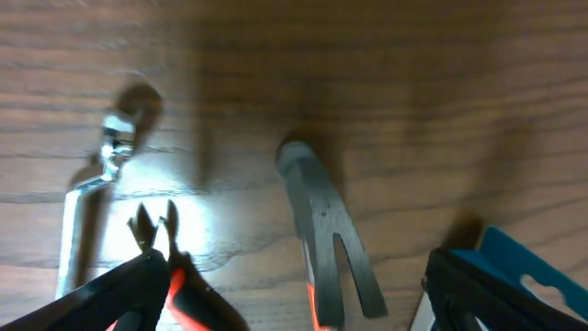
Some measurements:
> What move do the gripper fingers need, in their own frame, to reach the wrench at (x=96, y=179) in mm? Reply in plain English.
To land the fingertips on the wrench at (x=96, y=179), translate the gripper 64 mm left, 26 mm up and 14 mm forward.
> Say whether the arm needs to shift left or right to align with the pliers at (x=172, y=222). Reply in plain English.
The pliers at (x=172, y=222) lies to the gripper's left.
> how far in front of the tool tip is the pliers at (x=172, y=222), along the approach
In mm, please. Reply in plain English.
Along where the gripper points, the separation between its tips and the pliers at (x=172, y=222) is 29 mm.
